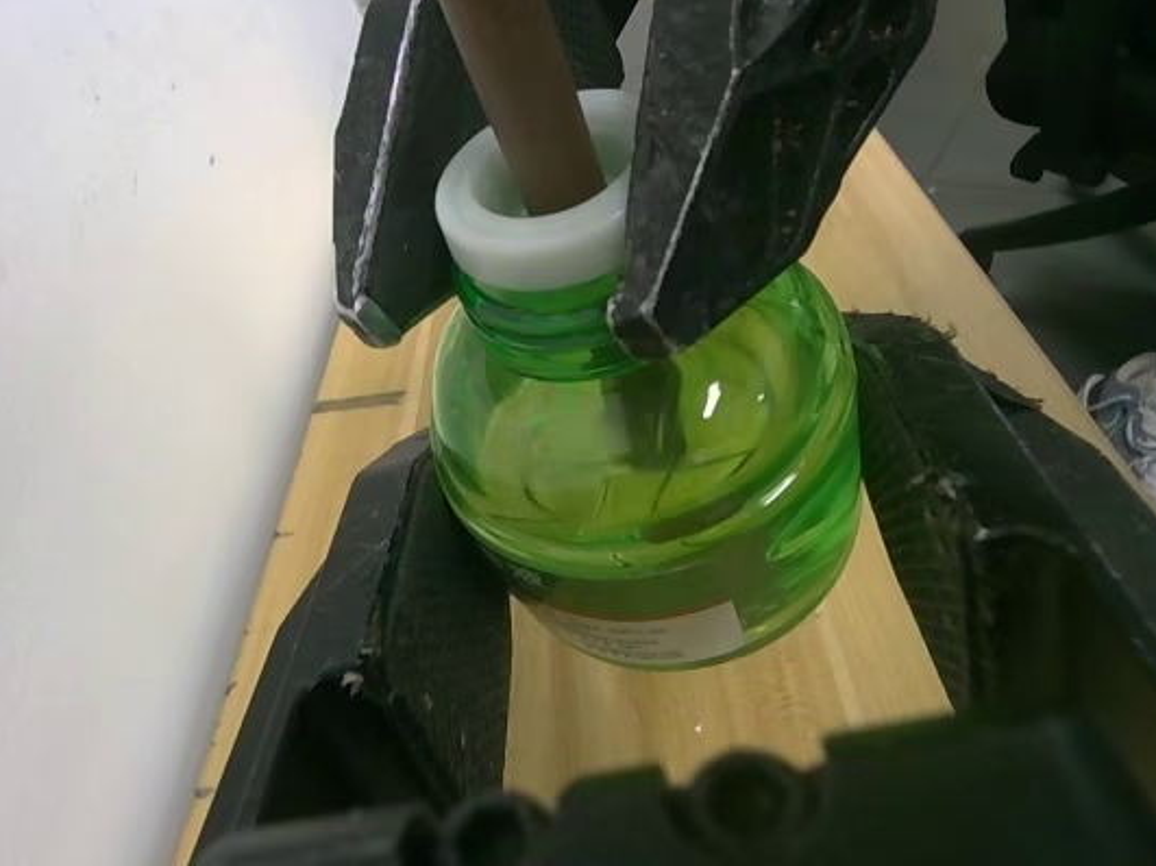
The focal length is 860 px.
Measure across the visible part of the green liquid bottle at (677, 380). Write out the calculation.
True size ≈ 3.9 cm
Edge pixels: (436, 380), (854, 380)
Size in pixels = 854 − 436 = 418 px
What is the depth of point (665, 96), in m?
0.061
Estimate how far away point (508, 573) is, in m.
0.080
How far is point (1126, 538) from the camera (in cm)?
6.2
